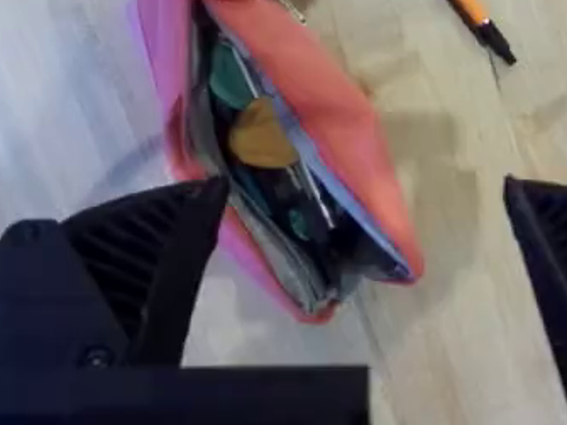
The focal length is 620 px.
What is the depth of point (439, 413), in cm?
41.8
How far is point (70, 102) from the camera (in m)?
0.364
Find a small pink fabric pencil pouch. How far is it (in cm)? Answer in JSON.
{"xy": [209, 9], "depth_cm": 28.4}
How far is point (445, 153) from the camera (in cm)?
40.4
